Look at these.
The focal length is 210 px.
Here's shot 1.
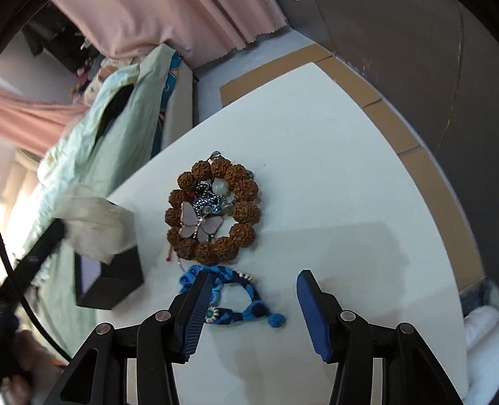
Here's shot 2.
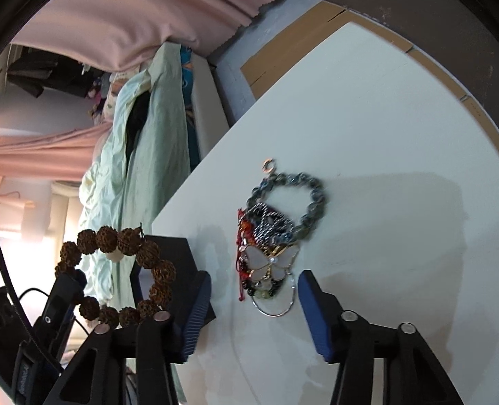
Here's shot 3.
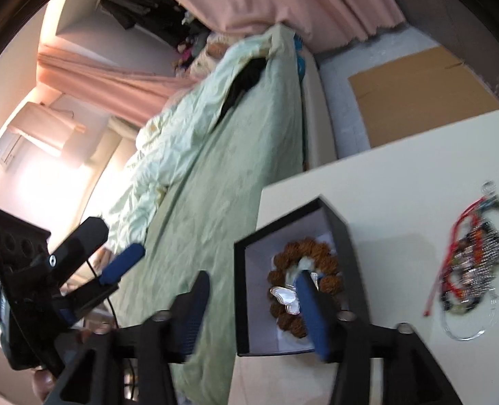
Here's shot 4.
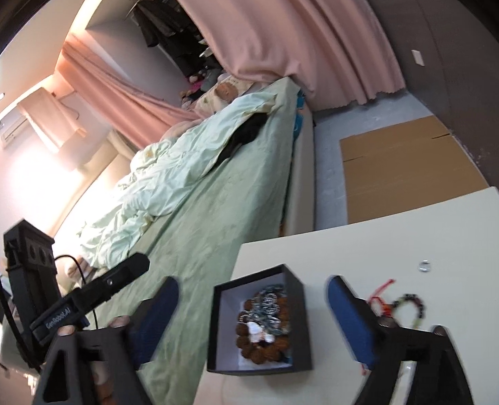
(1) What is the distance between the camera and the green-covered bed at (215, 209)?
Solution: The depth of the green-covered bed at (215, 209) is 21.2 in.
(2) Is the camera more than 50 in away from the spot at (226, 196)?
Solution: no
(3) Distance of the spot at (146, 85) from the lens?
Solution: The scene depth at the spot at (146, 85) is 67.3 in.
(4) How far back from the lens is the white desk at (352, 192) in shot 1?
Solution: Looking through the camera, the white desk at (352, 192) in shot 1 is about 5.4 in away.
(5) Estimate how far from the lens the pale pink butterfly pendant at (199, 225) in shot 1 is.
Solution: From where the picture was taken, the pale pink butterfly pendant at (199, 225) in shot 1 is about 7.0 in away.
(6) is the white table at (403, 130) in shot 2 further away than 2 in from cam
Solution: yes
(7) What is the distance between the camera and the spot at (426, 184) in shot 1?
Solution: From where the picture was taken, the spot at (426, 184) in shot 1 is about 17.7 in away.
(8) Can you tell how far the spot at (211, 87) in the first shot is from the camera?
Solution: The distance between the lens and the spot at (211, 87) in the first shot is 49.3 in.
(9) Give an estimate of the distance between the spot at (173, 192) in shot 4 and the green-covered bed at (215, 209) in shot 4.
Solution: Going straight from the spot at (173, 192) in shot 4 to the green-covered bed at (215, 209) in shot 4 covers 10.7 in.
